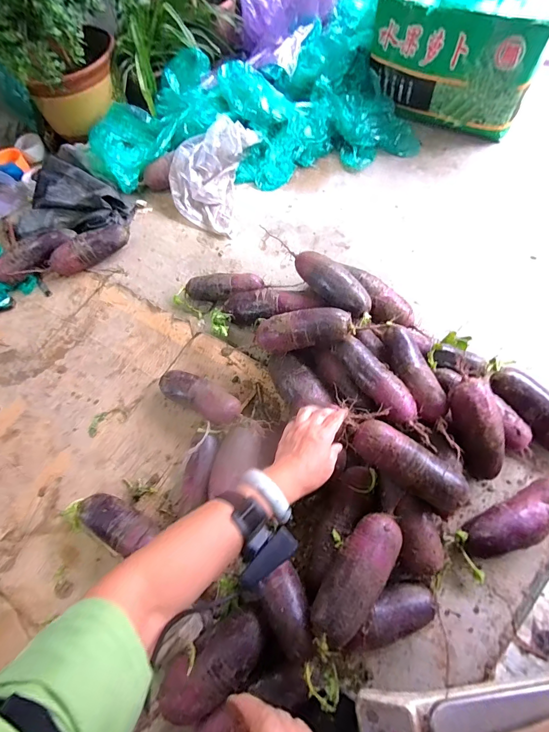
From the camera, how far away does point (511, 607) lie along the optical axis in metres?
0.561

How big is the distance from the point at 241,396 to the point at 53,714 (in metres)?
0.575

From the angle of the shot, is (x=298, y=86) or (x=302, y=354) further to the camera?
(x=298, y=86)

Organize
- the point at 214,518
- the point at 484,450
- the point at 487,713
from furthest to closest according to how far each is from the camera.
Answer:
the point at 484,450
the point at 487,713
the point at 214,518

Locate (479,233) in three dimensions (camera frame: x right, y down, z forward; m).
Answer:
(0.526, -0.341, 0.899)

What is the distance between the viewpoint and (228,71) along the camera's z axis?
101.4 centimetres

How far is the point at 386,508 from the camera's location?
0.576 metres

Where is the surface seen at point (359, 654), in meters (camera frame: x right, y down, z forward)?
(0.135, 0.459, 0.558)

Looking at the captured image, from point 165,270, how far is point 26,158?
0.664m

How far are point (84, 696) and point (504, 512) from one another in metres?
0.617

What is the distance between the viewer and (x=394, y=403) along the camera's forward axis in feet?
1.907

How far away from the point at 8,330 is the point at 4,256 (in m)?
0.194

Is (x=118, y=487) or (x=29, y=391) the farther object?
(x=29, y=391)

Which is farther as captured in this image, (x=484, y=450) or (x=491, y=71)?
(x=491, y=71)

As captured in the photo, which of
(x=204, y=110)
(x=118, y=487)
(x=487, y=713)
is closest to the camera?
(x=487, y=713)

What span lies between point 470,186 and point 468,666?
105.4 centimetres

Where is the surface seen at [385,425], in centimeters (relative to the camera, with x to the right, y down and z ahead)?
(17.6, 9.4, 55.7)

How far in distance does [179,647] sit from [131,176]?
1.103m

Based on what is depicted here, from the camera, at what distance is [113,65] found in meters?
0.994

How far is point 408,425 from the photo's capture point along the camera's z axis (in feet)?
1.902

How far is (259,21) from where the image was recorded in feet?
3.508

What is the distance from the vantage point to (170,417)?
0.740 meters

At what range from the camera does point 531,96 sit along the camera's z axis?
1.096 metres
